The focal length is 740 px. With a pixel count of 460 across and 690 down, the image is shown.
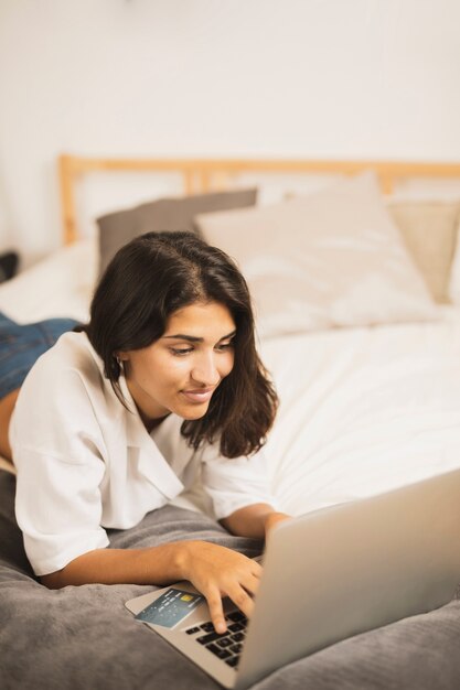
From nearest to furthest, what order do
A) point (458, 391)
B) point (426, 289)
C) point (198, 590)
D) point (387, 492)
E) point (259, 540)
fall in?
point (387, 492) < point (198, 590) < point (259, 540) < point (458, 391) < point (426, 289)

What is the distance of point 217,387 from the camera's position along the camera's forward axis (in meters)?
1.16

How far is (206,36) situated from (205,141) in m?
0.38

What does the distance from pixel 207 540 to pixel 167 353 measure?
299mm

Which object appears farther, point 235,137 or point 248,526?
point 235,137

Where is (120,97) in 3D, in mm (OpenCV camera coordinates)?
(-406, -921, 2770)

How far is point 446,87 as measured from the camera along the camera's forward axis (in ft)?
9.14

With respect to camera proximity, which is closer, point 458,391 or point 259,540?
point 259,540

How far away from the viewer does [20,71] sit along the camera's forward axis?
8.91 ft

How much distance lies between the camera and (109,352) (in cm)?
103

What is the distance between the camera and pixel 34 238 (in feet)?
9.53

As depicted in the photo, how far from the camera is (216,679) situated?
72 centimetres

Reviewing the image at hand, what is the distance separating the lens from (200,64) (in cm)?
278

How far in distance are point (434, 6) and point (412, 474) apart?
2080 mm

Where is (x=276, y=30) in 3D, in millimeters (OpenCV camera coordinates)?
(172, -1172, 2771)

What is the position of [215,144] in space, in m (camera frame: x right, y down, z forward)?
(-0.06, -0.77, 2.86)

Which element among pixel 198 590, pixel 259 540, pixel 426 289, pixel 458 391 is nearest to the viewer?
pixel 198 590

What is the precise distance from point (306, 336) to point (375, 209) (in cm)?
53

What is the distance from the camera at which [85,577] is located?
979mm

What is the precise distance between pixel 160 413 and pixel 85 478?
7.4 inches

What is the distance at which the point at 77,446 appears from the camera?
101 centimetres

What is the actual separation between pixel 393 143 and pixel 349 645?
2.43m

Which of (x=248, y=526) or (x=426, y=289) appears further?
(x=426, y=289)
